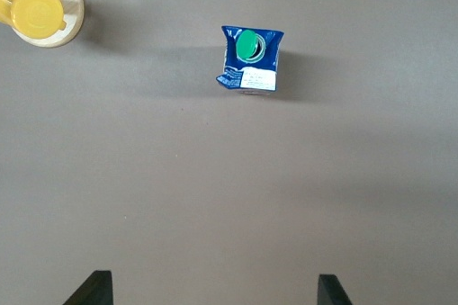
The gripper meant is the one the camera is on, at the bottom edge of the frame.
Horizontally, the yellow cup is offset from the gripper to the left.
The distance from the camera to the yellow cup is 42 centimetres.
To bring the jaws onto the yellow cup vertically in the wrist view, the gripper should travel 23 centimetres up.
